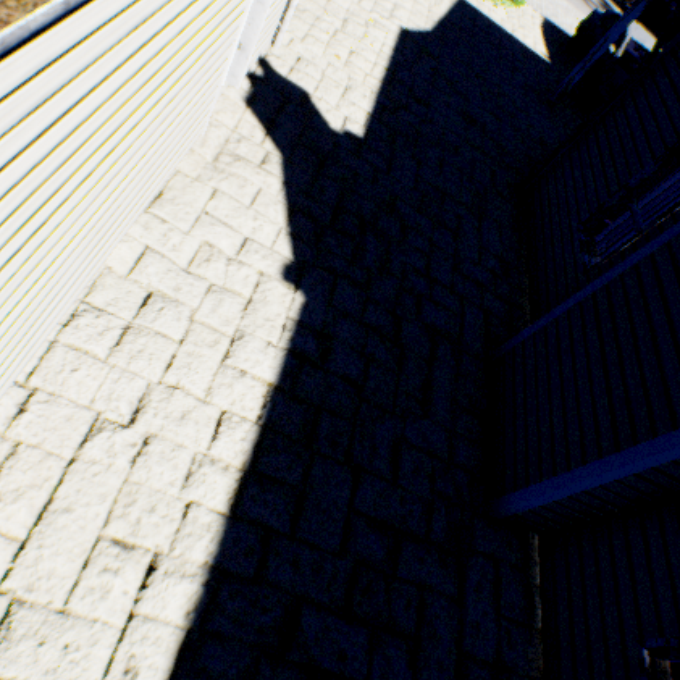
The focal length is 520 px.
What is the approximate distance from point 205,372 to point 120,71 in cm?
245

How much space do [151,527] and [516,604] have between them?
327 cm

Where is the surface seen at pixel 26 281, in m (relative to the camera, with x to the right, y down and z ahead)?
(-1.75, -0.33, 2.95)

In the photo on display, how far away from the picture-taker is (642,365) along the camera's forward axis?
13.7ft

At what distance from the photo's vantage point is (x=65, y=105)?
7.47 feet

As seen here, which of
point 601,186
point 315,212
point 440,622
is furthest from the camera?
point 601,186

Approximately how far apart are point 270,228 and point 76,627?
384 cm

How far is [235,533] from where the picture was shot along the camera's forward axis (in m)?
3.95

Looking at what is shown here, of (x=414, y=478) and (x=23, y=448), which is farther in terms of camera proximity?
(x=414, y=478)

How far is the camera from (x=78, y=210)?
10.4 ft

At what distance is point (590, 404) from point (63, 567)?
417 cm

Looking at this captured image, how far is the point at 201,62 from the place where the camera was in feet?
13.6

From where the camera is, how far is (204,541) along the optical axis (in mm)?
3827

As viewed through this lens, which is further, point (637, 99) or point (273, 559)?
point (637, 99)

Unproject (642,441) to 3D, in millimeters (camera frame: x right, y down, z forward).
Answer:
(2292, 763, 3869)

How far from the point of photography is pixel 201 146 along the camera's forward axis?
573 cm

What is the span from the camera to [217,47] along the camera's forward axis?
4.40m

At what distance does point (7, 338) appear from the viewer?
313 cm

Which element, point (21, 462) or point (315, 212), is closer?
point (21, 462)

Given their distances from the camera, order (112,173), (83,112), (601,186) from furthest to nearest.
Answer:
(601,186)
(112,173)
(83,112)

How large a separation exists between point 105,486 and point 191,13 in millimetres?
3218

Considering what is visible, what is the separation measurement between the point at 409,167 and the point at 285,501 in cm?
526

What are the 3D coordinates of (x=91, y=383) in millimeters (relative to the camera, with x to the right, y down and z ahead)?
(-1860, 317, 3991)
